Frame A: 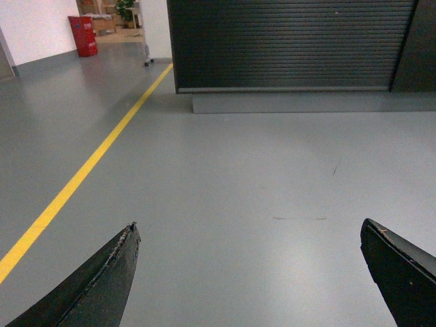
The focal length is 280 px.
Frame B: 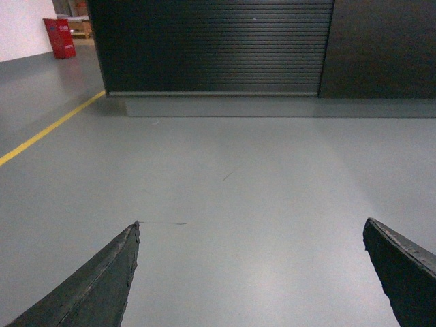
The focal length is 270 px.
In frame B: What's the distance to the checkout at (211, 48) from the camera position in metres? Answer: 1.56 metres.
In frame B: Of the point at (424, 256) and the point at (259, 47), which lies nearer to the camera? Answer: The point at (424, 256), it seems.
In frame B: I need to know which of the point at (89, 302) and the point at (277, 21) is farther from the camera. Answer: The point at (277, 21) is further.
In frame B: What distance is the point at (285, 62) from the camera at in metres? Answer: It's roughly 1.58 metres from the lens.
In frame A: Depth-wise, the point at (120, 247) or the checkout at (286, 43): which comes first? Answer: Going with the point at (120, 247).
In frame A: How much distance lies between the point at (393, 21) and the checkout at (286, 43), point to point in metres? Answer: Around 0.59 metres, point to point.
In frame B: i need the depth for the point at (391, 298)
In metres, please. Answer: About 0.08 metres from the camera.
